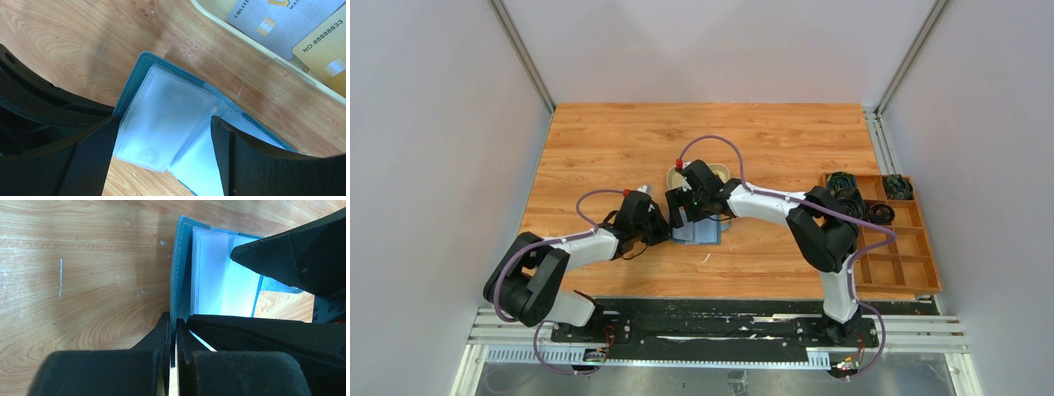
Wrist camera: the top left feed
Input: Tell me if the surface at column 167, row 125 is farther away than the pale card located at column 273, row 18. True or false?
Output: True.
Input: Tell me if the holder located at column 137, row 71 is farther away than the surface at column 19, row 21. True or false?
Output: False.
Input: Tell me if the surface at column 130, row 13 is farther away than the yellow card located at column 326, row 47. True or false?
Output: True.
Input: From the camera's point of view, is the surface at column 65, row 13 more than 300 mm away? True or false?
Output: False.
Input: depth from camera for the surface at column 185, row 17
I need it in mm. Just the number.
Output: 148
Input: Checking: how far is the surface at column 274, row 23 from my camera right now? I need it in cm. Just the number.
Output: 12.1
